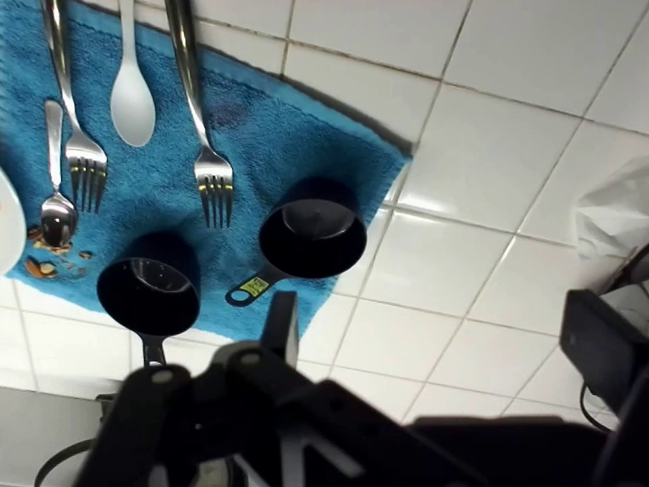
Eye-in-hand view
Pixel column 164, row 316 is 35 mm above the counter.
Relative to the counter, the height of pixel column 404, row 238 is 0 mm.
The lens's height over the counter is 347 mm.
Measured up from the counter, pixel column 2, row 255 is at 25 mm.
